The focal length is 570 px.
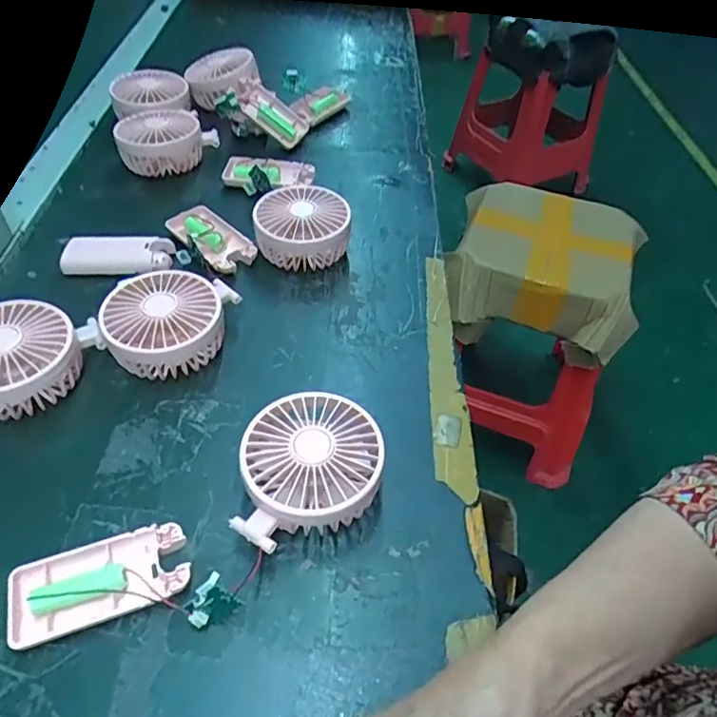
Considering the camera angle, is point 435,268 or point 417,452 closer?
point 417,452

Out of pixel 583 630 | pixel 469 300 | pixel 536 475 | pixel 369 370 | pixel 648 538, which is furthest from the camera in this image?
pixel 536 475

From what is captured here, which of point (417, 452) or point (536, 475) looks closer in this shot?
point (417, 452)

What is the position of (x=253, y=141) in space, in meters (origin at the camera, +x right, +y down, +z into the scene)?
(-0.126, -0.261, 0.678)

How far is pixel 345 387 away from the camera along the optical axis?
17.00 inches

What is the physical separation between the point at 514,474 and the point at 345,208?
0.886 meters

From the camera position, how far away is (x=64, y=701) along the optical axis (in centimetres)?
28.8

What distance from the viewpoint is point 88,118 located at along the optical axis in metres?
0.696

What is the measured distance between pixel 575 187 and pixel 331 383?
70.17 inches

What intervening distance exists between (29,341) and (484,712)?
0.361 meters

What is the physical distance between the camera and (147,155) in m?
0.587

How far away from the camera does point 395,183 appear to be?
63.4cm

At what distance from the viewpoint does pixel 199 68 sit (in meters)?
0.709

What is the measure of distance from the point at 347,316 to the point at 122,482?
8.64 inches

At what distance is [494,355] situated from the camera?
4.170ft

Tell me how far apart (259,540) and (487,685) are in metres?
0.145

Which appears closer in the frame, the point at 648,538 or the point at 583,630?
the point at 583,630

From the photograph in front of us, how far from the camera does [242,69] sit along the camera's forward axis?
2.244 ft

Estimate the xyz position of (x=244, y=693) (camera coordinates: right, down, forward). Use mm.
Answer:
(-59, 174, 294)

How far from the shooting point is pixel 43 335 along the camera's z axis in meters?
0.400

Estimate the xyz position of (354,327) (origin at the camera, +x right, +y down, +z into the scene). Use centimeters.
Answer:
(-0.4, -2.6, 47.7)

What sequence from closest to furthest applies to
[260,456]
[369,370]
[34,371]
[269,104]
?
[260,456]
[34,371]
[369,370]
[269,104]

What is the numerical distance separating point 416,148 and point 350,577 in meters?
0.524
